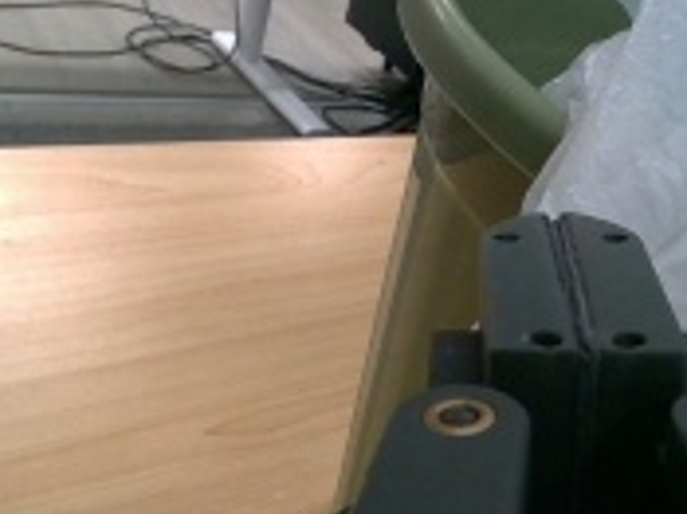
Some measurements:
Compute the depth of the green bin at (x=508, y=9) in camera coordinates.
9.5 inches
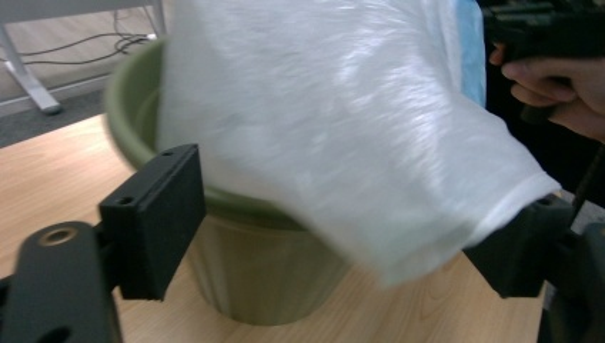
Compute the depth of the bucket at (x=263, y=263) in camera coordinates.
7.2 inches
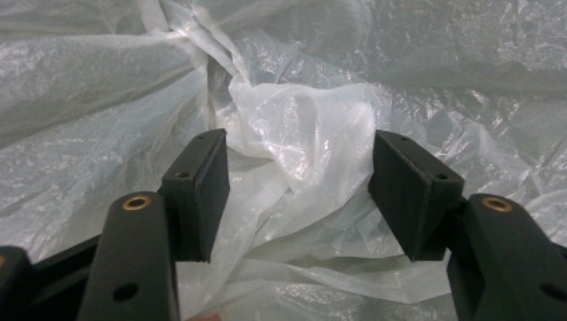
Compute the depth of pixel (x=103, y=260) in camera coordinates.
2.3 inches
